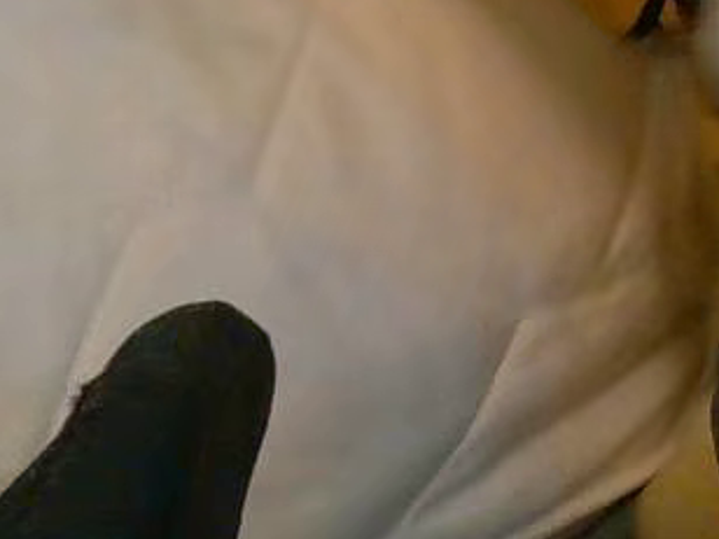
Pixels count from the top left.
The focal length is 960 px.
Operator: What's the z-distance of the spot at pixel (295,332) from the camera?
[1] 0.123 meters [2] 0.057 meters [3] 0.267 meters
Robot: 3
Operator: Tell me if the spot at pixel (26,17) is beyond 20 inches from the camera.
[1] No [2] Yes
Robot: 1
